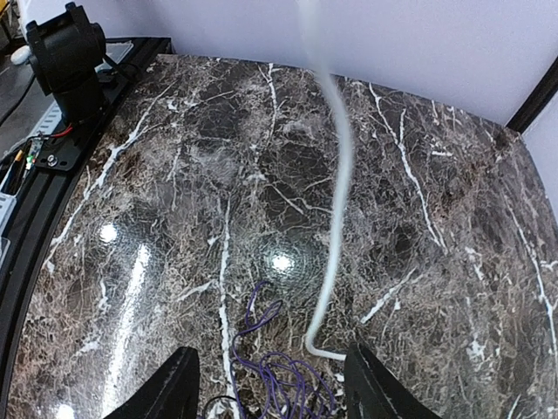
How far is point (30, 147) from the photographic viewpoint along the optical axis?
0.307 metres

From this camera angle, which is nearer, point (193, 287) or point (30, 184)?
point (193, 287)

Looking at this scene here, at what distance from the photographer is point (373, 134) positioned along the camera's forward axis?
372mm

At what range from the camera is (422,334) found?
0.810 feet

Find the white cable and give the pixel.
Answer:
(336, 219)

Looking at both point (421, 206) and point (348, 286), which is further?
point (421, 206)

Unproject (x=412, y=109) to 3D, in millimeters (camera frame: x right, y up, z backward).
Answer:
(223, 158, -417)

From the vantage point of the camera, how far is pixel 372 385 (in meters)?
0.068

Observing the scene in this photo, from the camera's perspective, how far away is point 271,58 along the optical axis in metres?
0.473

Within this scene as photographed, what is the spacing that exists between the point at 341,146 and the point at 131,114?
0.899 feet

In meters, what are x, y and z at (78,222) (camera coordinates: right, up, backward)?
(-0.201, -0.012, -0.269)

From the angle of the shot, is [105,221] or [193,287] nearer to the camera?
[193,287]

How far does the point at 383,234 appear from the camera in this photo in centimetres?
29.9

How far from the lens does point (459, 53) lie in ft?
1.305

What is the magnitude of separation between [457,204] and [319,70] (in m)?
0.318

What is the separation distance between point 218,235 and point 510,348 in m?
0.353

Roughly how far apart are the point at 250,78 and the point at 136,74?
0.581 ft

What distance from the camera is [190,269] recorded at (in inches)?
10.27
